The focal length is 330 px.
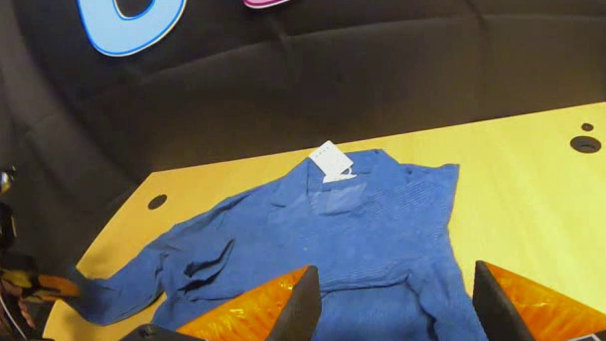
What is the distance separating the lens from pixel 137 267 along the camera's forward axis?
47.1 cm

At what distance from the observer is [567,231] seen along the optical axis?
0.26 metres

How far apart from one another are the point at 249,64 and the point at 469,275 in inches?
20.47

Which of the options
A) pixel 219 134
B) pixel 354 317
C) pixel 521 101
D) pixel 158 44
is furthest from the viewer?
pixel 219 134

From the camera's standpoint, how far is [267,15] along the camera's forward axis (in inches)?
19.07

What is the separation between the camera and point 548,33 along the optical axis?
0.37m

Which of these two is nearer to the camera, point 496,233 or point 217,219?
point 496,233

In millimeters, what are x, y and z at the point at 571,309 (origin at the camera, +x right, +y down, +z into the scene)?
(88, 60, 72)

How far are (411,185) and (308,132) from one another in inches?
11.14

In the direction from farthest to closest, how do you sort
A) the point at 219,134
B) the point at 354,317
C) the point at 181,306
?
the point at 219,134
the point at 181,306
the point at 354,317

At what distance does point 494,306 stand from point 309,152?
576mm

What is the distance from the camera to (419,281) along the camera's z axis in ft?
0.95

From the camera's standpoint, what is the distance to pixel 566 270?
0.732 ft

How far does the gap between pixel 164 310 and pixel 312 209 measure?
0.917 ft

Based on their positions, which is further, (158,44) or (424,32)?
(158,44)

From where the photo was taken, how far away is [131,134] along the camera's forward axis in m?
0.75

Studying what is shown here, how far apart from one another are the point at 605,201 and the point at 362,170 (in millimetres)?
376

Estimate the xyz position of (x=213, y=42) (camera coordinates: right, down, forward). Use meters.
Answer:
(-0.182, -0.262, 0.540)

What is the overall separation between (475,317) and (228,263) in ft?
1.07

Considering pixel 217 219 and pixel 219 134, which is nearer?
pixel 217 219

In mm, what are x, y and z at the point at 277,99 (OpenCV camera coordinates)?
(-53, -152, 603)

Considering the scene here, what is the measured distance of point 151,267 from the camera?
0.46m

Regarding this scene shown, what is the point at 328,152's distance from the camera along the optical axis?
0.57 m
